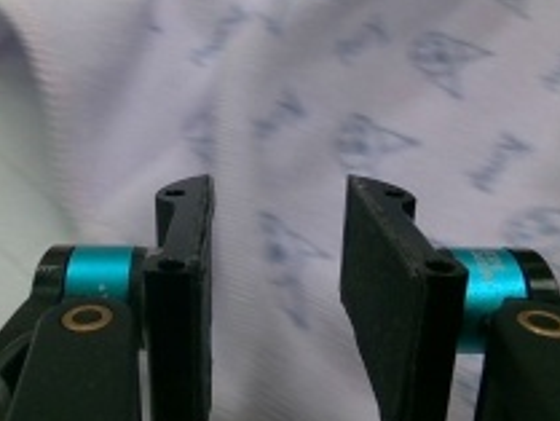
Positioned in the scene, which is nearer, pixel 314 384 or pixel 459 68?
pixel 314 384

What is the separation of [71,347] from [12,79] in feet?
0.472

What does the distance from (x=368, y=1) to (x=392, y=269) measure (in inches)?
6.39

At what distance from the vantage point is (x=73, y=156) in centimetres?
15.0

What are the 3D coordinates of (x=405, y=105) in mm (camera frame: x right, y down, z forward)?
(41, -34, 194)

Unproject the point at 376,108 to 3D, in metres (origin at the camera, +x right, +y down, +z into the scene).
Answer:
(0.031, -0.033, 0.192)

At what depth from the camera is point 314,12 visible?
0.207m

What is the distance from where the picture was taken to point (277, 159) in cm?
17.3

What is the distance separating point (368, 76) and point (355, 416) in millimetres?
114

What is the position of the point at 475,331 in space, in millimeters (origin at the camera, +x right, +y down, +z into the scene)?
(26, 16, 82)

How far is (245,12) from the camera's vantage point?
0.207 metres

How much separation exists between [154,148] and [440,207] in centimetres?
8.5

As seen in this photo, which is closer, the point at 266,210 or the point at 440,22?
the point at 266,210

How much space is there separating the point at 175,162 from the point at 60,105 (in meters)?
0.036

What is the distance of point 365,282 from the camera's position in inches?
3.80

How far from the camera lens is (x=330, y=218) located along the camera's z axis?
167 mm

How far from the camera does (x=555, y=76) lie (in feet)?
0.695

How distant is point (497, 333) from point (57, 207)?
4.79 inches

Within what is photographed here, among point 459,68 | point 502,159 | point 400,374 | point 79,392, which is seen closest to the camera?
point 79,392

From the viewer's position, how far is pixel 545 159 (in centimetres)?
18.9

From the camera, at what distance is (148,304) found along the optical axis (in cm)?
7.5

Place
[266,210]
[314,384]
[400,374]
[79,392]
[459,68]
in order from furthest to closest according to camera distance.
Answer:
[459,68]
[266,210]
[314,384]
[400,374]
[79,392]

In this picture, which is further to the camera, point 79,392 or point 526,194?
point 526,194
